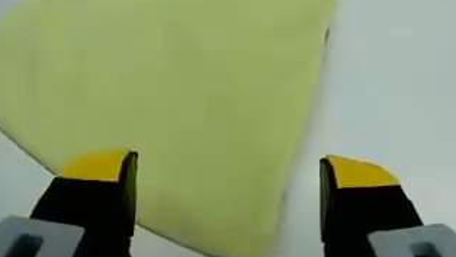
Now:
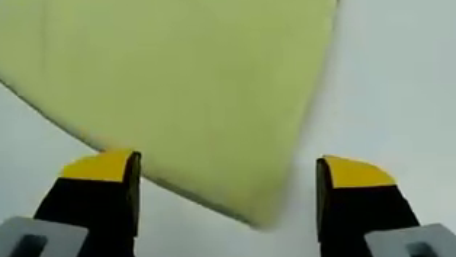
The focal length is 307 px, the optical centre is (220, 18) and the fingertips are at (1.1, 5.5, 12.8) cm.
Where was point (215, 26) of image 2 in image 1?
[203, 66]
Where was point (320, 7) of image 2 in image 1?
[309, 43]
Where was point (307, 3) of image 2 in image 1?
[296, 41]
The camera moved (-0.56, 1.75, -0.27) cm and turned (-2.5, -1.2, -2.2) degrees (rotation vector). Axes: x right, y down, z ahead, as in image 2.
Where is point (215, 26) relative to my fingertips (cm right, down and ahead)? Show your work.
Same point in image 1: (203, 66)
Lens distortion: small
Without the rotation = (203, 66) rotated by (2.5, 1.2, 2.2) degrees = (208, 52)
Disparity in y = 52 - 26 = 26 px
Pixels from centre = 52 - 18 = 34 px
Depth = (focal length * move down - pixels from centre * move ahead) / disparity = (307 * 1.75 - 34 * (-0.27)) / 26 = (537.25 - (-9.18)) / 26 = 546.43 / 26 = 21.0 cm
Right of the camera = (x - centre x) * depth / focal length = (215 - 220) * 21.0 / 307 = -0.3 cm
Down from the camera = (y - centre y) * depth / focal length = (26 - 18) * 21.0 / 307 = 0.5 cm
Offset = (right, down, depth) - fingertips = (-0.3, 0.5, 21.0) - (1.1, 5.5, 12.8) = (-1.4, -5.0, 8.2) cm
Between the fingers? no
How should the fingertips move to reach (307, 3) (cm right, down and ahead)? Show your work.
Same point in image 1: (296, 41)
Lens distortion: small
Without the rotation = (296, 41) rotated by (2.5, 1.2, 2.2) degrees = (302, 31)
Disparity in y = 31 - 3 = 28 px
Pixels from centre = 31 - 18 = 13 px
Depth = (focal length * move down - pixels from centre * move ahead) / disparity = (307 * 1.75 - 13 * (-0.27)) / 28 = (537.25 - (-3.51)) / 28 = 540.76 / 28 = 19.3 cm
Right of the camera = (x - centre x) * depth / focal length = (307 - 220) * 19.3 / 307 = 5.5 cm
Down from the camera = (y - centre y) * depth / focal length = (3 - 18) * 19.3 / 307 = -0.9 cm
Offset = (right, down, depth) - fingertips = (5.5, -0.9, 19.3) - (1.1, 5.5, 12.8) = (4.4, -6.4, 6.5) cm
Between the fingers? no
